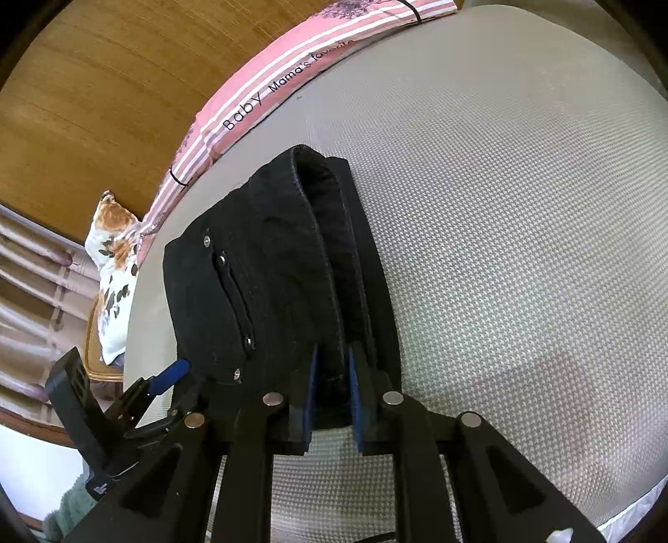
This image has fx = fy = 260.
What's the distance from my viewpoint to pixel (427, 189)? 15.6 centimetres
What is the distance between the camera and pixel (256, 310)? 15.5 centimetres
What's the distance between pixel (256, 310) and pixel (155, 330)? 38.0 centimetres
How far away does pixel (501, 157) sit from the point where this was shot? 12.7 centimetres
